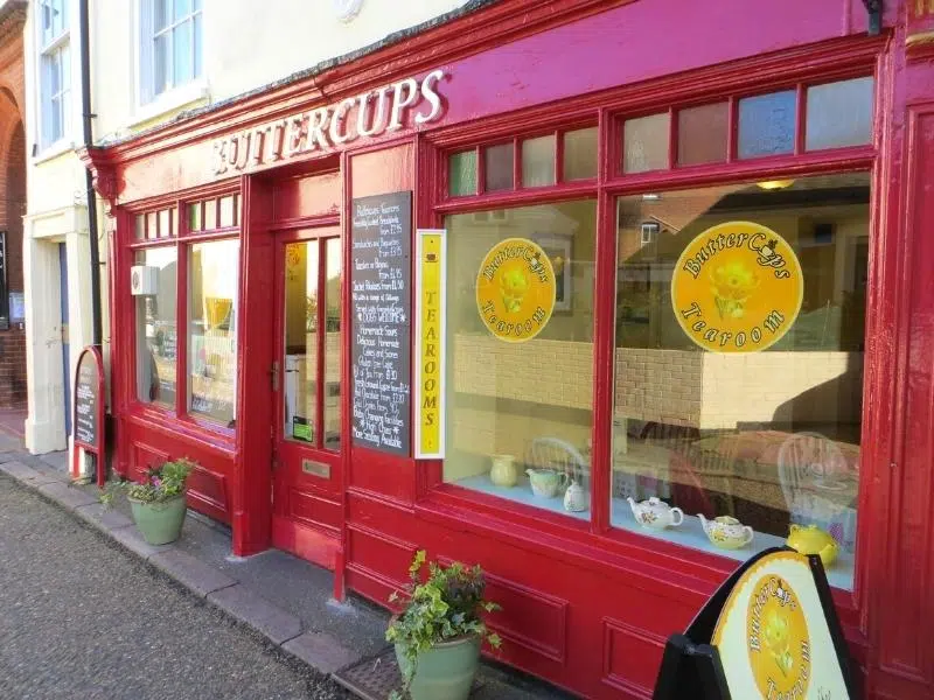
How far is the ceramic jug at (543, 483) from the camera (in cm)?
398.8
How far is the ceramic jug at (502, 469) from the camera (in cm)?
419.1
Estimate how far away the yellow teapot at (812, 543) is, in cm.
303.5
